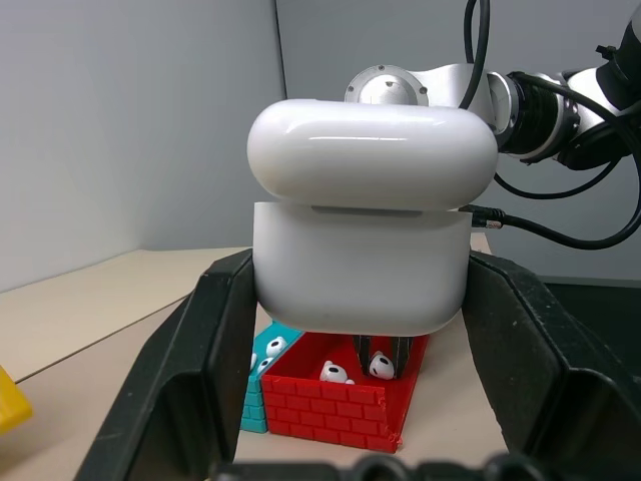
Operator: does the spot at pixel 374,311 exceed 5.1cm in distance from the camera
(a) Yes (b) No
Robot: (a)
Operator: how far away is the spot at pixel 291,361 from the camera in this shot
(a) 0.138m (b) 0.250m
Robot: (b)
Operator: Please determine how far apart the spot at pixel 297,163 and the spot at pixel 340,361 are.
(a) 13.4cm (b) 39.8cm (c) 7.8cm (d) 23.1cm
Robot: (d)
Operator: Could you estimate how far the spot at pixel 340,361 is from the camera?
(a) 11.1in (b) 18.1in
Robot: (a)
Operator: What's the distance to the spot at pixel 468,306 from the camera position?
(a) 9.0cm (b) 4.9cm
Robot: (a)
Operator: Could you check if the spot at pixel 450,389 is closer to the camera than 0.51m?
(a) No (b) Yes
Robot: (b)
